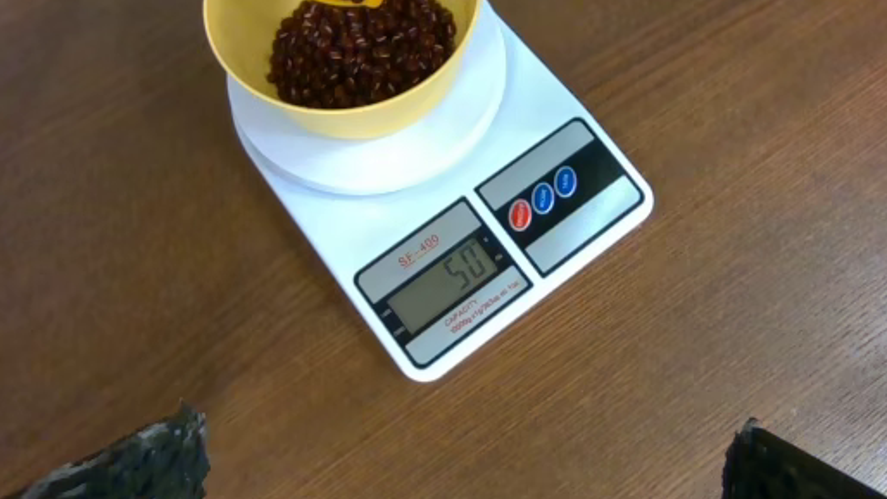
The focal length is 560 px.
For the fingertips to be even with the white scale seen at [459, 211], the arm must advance 7 inches.
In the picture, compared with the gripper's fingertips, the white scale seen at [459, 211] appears higher.
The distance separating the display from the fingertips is 7 inches.
